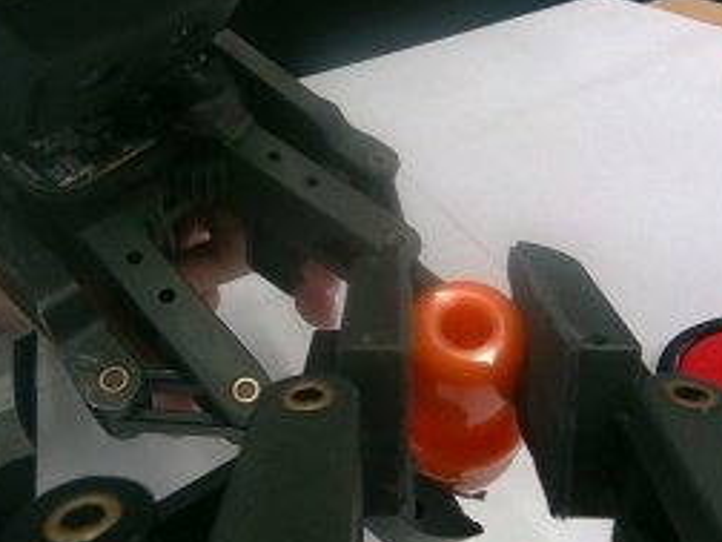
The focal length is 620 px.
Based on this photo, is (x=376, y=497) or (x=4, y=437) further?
(x=4, y=437)

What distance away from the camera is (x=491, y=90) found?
1.379ft

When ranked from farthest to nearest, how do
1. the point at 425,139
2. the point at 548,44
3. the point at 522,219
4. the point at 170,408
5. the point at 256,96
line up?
1. the point at 548,44
2. the point at 425,139
3. the point at 522,219
4. the point at 256,96
5. the point at 170,408

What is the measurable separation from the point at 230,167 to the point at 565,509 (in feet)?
0.317

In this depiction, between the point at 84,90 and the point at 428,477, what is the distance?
88 millimetres

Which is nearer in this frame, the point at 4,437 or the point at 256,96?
the point at 256,96

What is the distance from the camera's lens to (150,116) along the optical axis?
0.126 metres

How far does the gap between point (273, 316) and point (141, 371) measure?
16.6 centimetres

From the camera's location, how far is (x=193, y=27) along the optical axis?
11.2 centimetres

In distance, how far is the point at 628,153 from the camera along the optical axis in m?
0.335

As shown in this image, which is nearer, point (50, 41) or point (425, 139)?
point (50, 41)

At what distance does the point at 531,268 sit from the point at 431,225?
219 mm

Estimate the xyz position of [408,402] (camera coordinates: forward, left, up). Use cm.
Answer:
(7.5, -0.6, -1.6)

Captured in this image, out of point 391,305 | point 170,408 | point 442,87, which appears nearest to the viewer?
point 391,305

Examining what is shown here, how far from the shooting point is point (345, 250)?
0.137m

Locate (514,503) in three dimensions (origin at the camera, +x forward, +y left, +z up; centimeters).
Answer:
(18.7, -4.7, -7.1)

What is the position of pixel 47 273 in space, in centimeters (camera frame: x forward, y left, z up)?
(10.9, 5.3, 0.0)

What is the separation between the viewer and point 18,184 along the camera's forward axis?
0.116 meters

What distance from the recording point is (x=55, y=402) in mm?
256

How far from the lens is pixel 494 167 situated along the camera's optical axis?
344 mm

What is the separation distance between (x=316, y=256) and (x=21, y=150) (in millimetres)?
62

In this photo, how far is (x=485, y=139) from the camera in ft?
1.216

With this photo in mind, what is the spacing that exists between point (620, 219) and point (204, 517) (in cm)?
26.7
